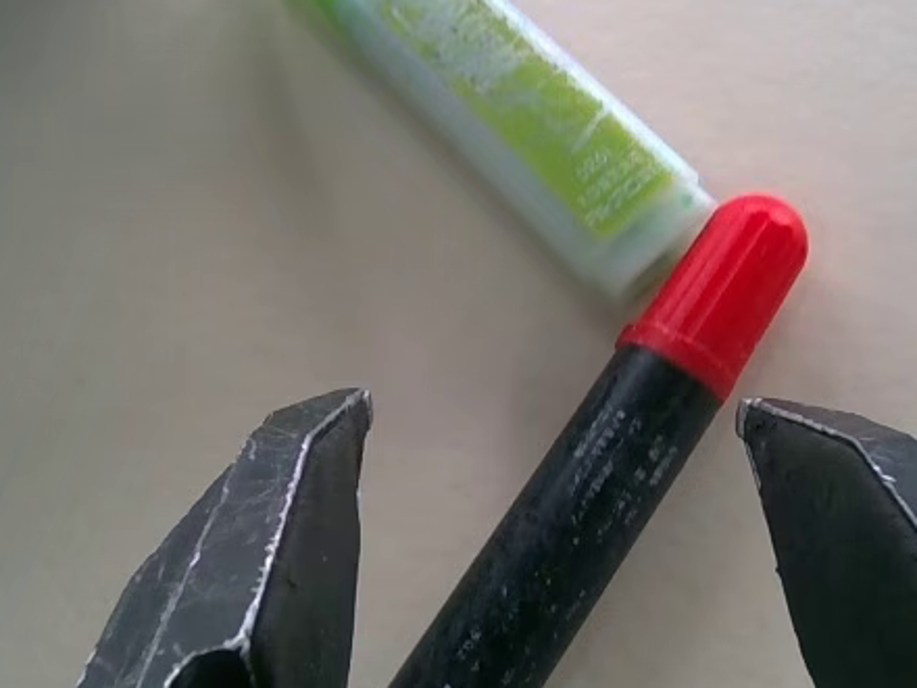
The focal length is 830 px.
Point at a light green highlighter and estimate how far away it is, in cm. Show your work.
Pixel: (580, 167)
Opposite edges: (423, 112), (521, 15)
Apparent size = √((521 - 423)² + (112 - 15)²) = 138 px
Real size ≈ 2.4 cm
Distance = focal length × real size / apparent size = 830 × 2.4 / 138 = 14.4 cm
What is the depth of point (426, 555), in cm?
13.1
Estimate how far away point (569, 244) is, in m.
0.136
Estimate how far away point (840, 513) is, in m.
0.079
